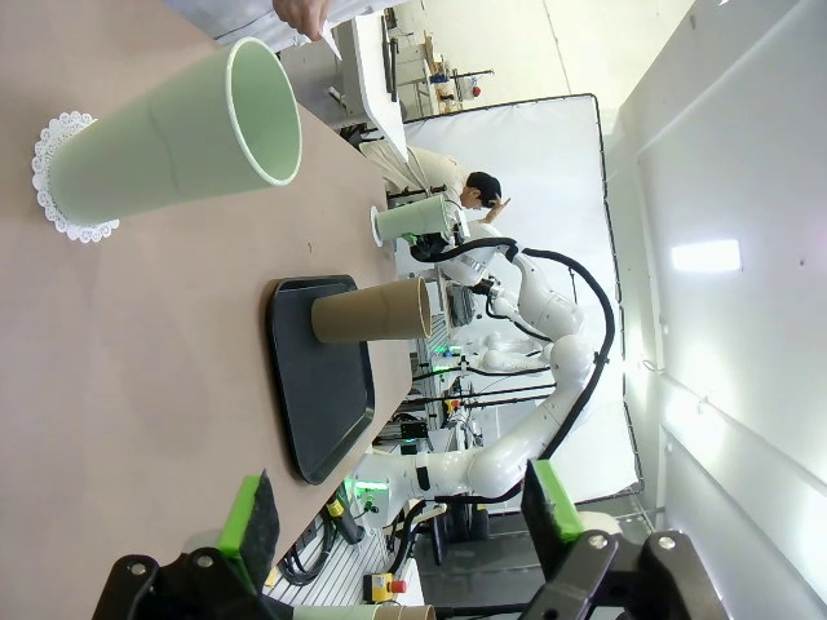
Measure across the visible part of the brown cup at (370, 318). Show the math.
True size ≈ 6.9 cm
Opposite edges: (368, 288), (373, 340)
Size in the image = √((373 − 368)² + (340 − 288)²) = 52 px
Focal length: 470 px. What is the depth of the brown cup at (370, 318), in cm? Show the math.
Depth = focal length × true size ÷ size in the image = 470 × 6.9 ÷ 52 = 62.4 cm
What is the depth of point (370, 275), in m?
1.013
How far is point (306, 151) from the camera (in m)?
0.712
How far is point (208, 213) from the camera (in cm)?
42.8
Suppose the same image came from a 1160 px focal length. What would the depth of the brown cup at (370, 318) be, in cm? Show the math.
Depth = focal length × true size ÷ size in the image = 1160 × 6.9 ÷ 52 = 153.9 cm
